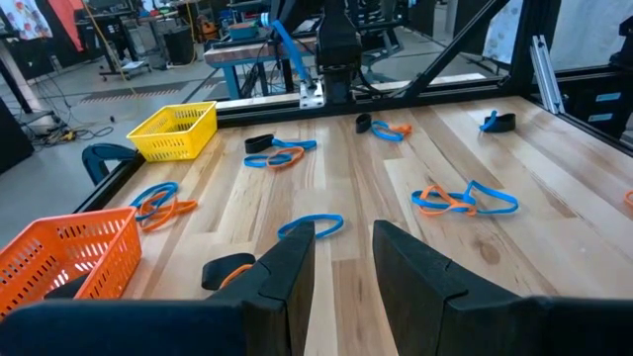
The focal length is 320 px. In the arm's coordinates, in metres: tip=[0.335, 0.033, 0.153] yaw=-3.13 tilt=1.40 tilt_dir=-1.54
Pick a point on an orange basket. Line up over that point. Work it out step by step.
Orange basket: at (66, 246)
Going straight down, the gripper lands: below the picture
Error right in the picture ~ -0.310 m
Error up in the picture ~ 0.184 m
Picture right, in the arm's axes = (cos(yaw), sin(yaw)) = (cos(-3.13), sin(-3.13)) = (-1.000, -0.012)
Picture up, in the arm's axes = (-sin(yaw), cos(yaw)) = (0.012, -1.000)
Move = error right * picture right + error up * picture up = -0.310 * (-1.000, -0.012) + 0.184 * (0.012, -1.000) = (0.312, -0.180) m
Goal = tip + move = (0.335, 0.033) + (0.312, -0.180) = (0.647, -0.147) m
Distance to move = sqrt(0.312**2 + (-0.180)**2) = 0.360 m
Lined up before moving (within 0.02 m)? 0.360 >= 0.02, so no
